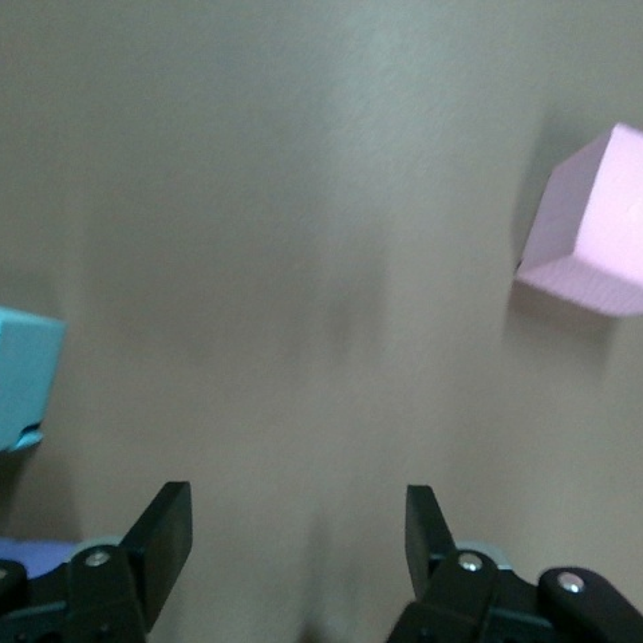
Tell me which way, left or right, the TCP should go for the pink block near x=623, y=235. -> right
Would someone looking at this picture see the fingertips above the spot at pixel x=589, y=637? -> yes
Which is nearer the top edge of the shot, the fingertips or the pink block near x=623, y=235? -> the pink block near x=623, y=235
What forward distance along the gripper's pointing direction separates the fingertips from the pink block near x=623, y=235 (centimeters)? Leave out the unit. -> 7
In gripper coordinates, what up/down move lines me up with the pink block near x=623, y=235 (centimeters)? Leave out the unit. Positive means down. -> -10
